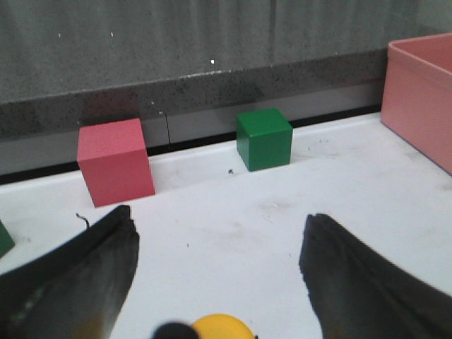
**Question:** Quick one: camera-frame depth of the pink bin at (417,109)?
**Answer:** 0.377 meters.

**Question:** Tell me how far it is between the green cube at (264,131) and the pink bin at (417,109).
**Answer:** 0.169 meters.

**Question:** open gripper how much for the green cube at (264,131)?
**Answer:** 0.063 meters.

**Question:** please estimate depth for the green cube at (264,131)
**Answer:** 0.357 meters.

